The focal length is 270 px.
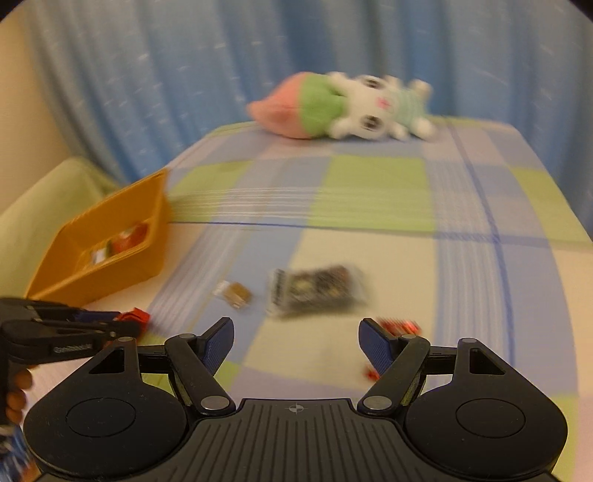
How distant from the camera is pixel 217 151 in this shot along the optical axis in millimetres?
583

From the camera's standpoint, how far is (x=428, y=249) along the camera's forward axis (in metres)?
0.259

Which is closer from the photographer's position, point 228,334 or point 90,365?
point 90,365

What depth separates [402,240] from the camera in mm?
276

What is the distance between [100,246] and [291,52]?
0.657m

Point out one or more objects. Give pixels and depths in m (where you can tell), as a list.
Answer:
- dark clear-wrapped packet (319, 291)
- small brown candy (235, 293): 0.263 m
- red wrapped candy (398, 326): 0.200 m
- pale green cushion (45, 200)

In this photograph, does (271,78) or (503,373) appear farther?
(271,78)

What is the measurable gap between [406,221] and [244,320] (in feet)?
0.662

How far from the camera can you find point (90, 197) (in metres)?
1.043

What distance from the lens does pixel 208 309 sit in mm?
269

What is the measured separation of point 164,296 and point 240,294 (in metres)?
0.105

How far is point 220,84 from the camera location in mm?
689

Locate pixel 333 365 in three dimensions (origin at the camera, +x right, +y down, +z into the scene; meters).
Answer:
(0.029, 0.083, 0.202)

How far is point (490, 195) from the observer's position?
0.954 ft

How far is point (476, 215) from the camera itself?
27.4cm

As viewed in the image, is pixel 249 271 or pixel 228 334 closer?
pixel 228 334

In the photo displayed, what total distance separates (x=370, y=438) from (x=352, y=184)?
1.162 feet

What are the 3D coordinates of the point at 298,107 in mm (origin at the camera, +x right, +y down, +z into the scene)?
(6, -257, 431)
